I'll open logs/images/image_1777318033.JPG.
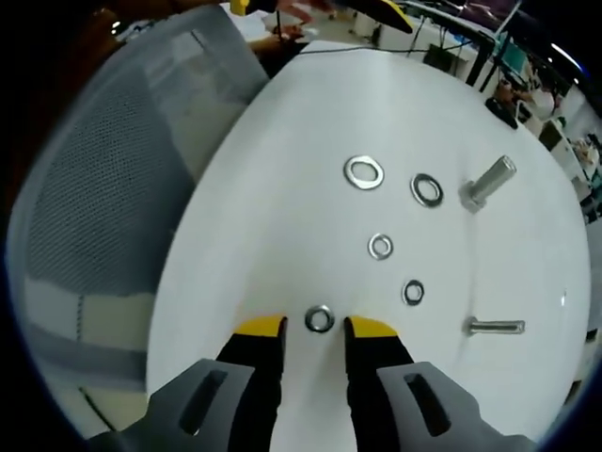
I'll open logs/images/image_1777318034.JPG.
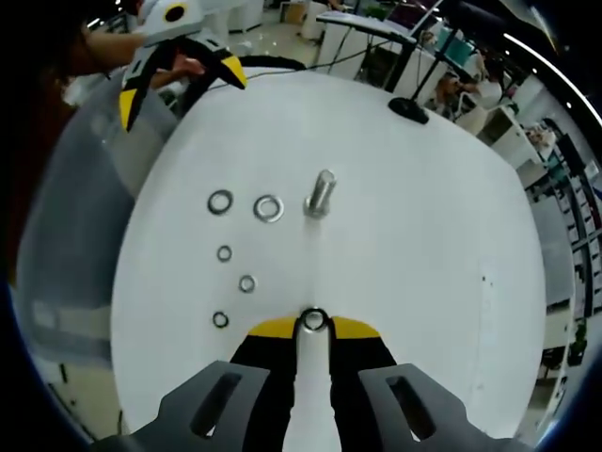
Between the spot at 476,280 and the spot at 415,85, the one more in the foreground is the spot at 476,280.
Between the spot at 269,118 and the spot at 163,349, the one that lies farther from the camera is the spot at 269,118.
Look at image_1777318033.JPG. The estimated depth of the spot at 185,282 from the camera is 0.132 m.
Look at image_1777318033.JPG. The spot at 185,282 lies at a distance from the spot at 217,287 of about 0.031 m.
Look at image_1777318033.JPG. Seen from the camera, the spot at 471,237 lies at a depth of 0.138 m.
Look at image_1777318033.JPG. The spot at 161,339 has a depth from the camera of 0.114 m.
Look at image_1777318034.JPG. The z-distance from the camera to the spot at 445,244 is 0.257 m.
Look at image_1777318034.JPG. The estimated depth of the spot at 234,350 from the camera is 0.171 m.
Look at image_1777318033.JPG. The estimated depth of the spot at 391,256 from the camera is 0.135 m.
